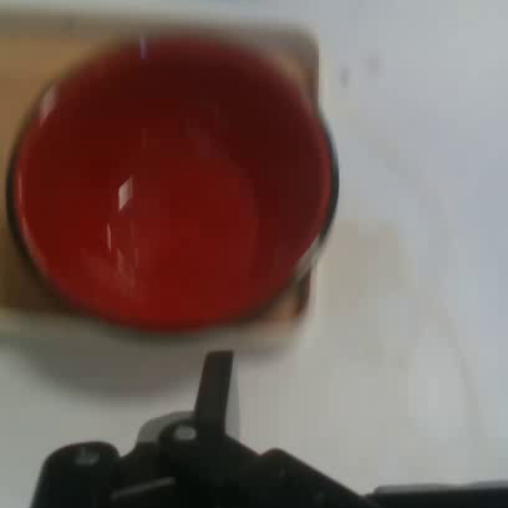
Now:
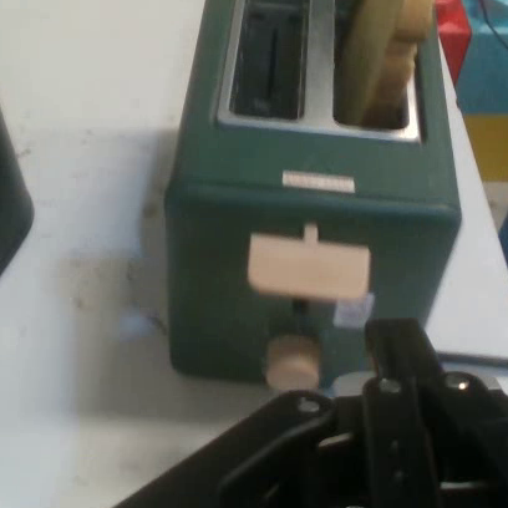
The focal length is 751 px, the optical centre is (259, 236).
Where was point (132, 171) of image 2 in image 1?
out of view
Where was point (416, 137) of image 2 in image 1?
out of view
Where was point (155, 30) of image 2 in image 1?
out of view
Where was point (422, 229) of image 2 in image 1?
out of view
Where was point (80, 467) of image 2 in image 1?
out of view
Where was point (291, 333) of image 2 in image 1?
out of view
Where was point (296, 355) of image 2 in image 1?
out of view
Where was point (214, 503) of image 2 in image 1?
on the gripper
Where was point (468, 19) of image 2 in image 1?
out of view
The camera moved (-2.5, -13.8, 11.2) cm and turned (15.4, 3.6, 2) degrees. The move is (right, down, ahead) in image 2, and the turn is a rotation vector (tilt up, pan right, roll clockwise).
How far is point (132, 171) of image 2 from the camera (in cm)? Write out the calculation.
Match in image 1: out of view, so can't triangulate
Depth ≈ 53.6 cm
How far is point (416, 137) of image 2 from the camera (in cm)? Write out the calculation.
Match in image 1: out of view, so can't triangulate
Depth ≈ 33.5 cm
